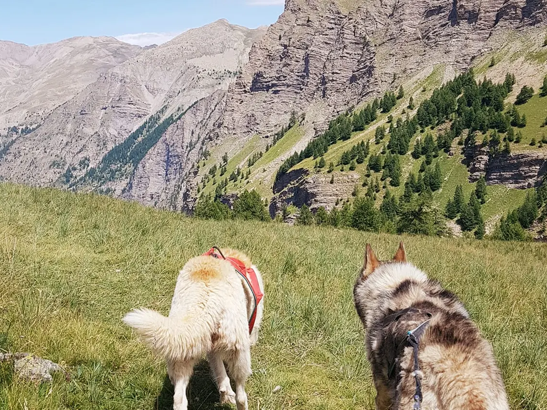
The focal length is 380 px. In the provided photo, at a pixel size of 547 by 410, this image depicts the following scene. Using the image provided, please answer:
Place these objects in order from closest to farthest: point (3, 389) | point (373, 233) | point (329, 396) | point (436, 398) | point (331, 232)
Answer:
point (436, 398)
point (3, 389)
point (329, 396)
point (331, 232)
point (373, 233)

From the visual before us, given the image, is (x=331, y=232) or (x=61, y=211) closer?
(x=61, y=211)

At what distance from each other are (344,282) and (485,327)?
267 cm

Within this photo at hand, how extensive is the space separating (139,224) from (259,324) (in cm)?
606

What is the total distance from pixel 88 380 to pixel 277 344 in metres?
2.41

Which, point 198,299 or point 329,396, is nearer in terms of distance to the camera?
point 198,299

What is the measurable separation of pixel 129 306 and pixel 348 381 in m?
3.22

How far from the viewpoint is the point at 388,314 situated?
370 centimetres

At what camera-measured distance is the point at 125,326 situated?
194 inches

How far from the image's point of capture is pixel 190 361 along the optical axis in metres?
3.34

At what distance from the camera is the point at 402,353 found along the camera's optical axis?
290 cm

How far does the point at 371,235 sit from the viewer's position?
54.8 feet

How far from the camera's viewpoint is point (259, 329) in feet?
17.8

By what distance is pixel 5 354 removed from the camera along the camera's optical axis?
11.4 feet

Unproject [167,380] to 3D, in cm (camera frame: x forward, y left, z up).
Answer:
(407, 114, -190)

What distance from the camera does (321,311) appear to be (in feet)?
19.9

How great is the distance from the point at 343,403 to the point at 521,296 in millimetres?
5749

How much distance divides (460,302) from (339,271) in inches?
185

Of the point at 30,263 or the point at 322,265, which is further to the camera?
the point at 322,265

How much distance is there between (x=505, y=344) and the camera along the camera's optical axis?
5.34m

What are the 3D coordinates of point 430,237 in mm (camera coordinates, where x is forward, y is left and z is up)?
(23299, -9764, -2005)

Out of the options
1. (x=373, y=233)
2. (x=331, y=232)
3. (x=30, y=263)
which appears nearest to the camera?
(x=30, y=263)

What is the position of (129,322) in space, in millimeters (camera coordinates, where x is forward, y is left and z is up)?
(3042, 1165, -955)
